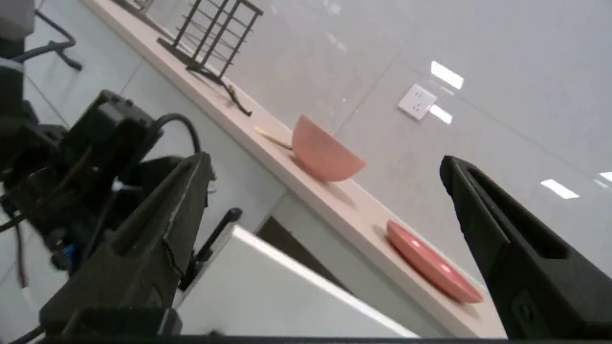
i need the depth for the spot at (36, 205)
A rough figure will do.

0.24 meters

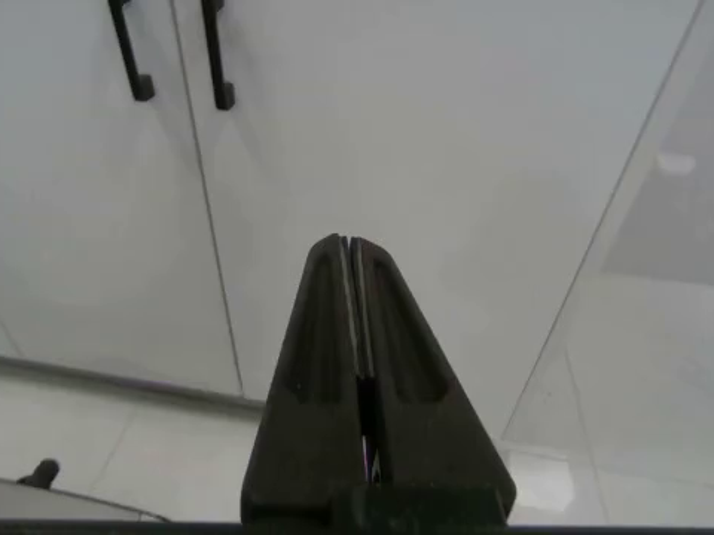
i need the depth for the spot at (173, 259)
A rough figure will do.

0.59 meters

